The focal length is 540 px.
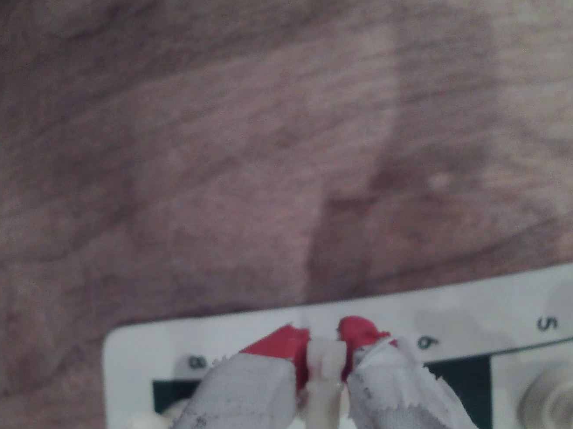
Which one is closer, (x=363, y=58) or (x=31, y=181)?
(x=363, y=58)

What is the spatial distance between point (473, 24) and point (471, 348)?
114 mm

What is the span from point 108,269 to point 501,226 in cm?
14.1

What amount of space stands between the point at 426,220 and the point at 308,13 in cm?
9.3

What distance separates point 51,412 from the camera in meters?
0.19

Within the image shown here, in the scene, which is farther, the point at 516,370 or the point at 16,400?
the point at 16,400

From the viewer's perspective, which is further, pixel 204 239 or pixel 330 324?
pixel 204 239

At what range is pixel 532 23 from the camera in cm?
16.8

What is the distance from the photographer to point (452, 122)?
0.17m

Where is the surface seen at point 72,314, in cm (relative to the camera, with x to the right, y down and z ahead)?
(-8.5, 3.9, 19.6)

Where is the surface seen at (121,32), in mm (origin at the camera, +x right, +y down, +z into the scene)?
(-76, -84, 225)

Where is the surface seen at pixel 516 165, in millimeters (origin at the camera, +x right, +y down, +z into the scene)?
(74, -16, 159)

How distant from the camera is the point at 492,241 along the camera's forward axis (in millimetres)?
156

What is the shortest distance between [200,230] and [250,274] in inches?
0.99

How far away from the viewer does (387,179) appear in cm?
17.1

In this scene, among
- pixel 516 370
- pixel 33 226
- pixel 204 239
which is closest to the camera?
pixel 516 370

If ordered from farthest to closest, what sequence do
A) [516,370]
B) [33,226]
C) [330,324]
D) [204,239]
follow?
[33,226] > [204,239] > [330,324] > [516,370]

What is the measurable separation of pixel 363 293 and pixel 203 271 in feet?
0.18

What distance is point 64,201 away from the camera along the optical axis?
210mm

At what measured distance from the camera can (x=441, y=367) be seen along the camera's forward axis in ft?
0.50

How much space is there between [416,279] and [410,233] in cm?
1.5

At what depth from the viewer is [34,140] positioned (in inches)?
8.90

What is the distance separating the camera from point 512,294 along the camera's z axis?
5.89 inches
